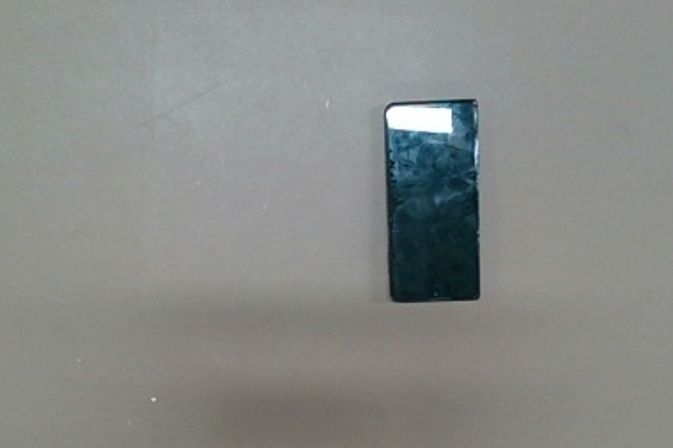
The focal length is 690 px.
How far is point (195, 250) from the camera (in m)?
0.549
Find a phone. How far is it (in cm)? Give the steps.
Location: (431, 135)
Endpoints: (430, 102), (434, 300)
Span in the image = √((434 − 430)² + (300 − 102)²) = 198 px
Real span ≈ 15.6 cm
Distance = focal length × real span / span in the image = 690 × 15.6 / 198 = 54.4 cm
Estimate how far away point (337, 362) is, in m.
0.562
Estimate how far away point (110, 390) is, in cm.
56.5
